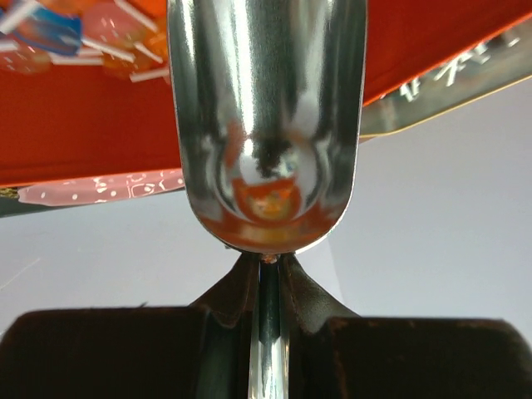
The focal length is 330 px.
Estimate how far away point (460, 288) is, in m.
0.474
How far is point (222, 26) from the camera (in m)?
0.085
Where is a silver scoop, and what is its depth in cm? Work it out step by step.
Pixel: (268, 71)
Edge pixels: (179, 127), (358, 127)
Size in the image = 358 - 179 = 179 px
Physical size: about 5.4 cm
Depth = focal length * physical size / size in the image = 330 * 5.4 / 179 = 10.0 cm
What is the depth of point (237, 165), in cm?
10.2
